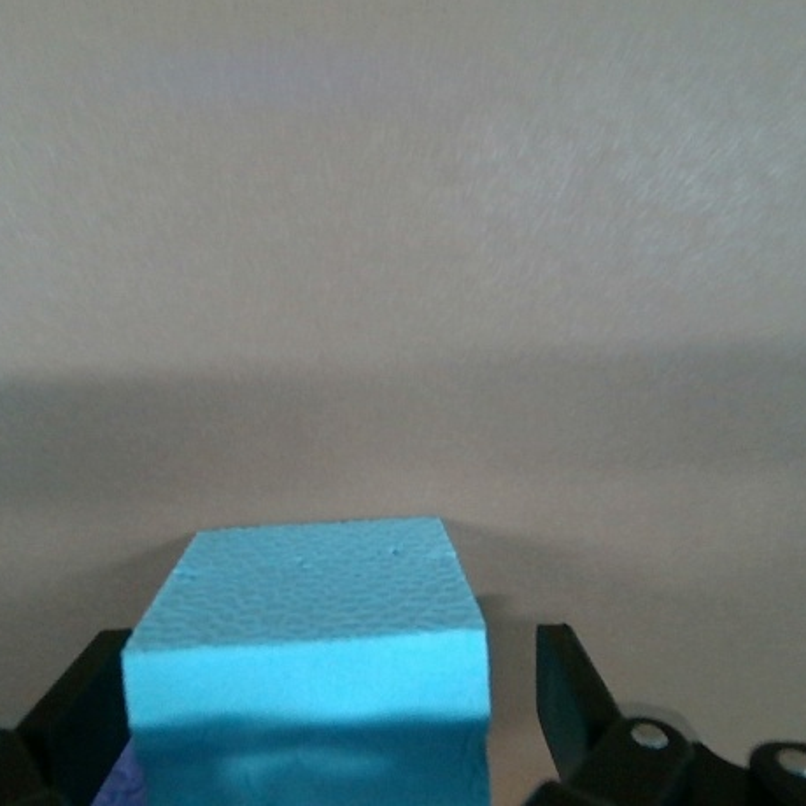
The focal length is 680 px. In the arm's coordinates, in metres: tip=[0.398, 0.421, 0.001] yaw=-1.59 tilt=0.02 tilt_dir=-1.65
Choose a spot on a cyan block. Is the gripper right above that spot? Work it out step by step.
Cyan block: at (307, 661)
Spot straight below the gripper: (339, 635)
Gap right in the picture ≈ -0.002 m
Gap up in the picture ≈ 0.023 m, after correcting for the viewing angle (in raw pixels, the point is below the landing spot)
Picture right, in the arm's axes = (cos(yaw), sin(yaw)) = (cos(-1.59), sin(-1.59)) = (-0.019, -1.000)
Picture up, in the arm's axes = (-sin(yaw), cos(yaw)) = (1.000, -0.019)
Move = gap right × picture right + gap up × picture up = -0.002 × (-0.019, -1.000) + 0.023 × (1.000, -0.019) = (0.023, 0.002) m
Goal = tip + move = (0.398, 0.421) + (0.023, 0.002) = (0.421, 0.423) m
Length of the move = √(0.023² + 0.002²) = 0.023 m
Lined up (within 0.02 m)? 0.023 ≥ 0.02, so no
